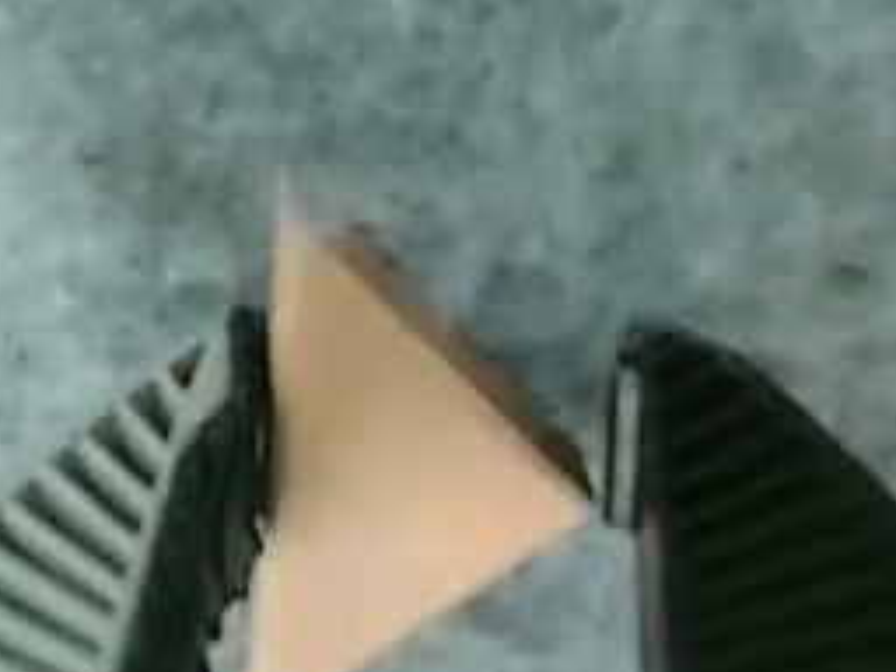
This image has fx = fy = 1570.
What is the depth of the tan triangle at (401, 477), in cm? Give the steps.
True size: about 2.4 cm
Opposite edges: (270, 469), (585, 489)
Size in the image = sqrt((585 - 270)^2 + (489 - 469)^2) = 316 px
Depth = focal length * true size / size in the image = 1570 * 2.4 / 316 = 11.9 cm
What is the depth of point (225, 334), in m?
0.12
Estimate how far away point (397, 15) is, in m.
0.11
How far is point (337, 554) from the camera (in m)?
0.12
